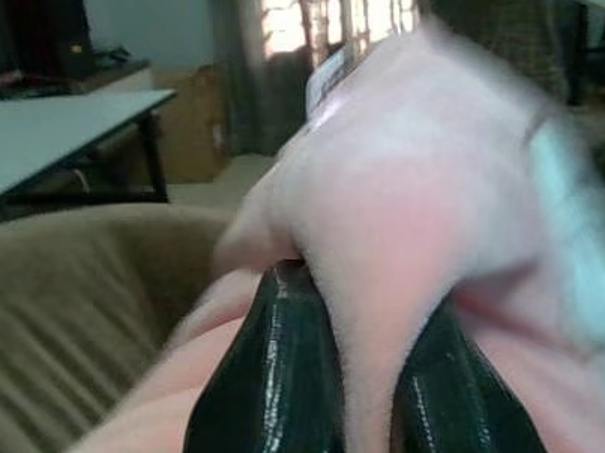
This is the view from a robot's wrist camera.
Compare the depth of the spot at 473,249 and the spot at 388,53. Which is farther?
spot at 388,53

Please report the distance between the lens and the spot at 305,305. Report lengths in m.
0.069

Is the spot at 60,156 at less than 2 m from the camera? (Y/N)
Y

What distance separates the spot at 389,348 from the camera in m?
0.067

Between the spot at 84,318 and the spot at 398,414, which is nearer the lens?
spot at 398,414

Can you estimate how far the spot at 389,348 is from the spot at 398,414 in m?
0.008

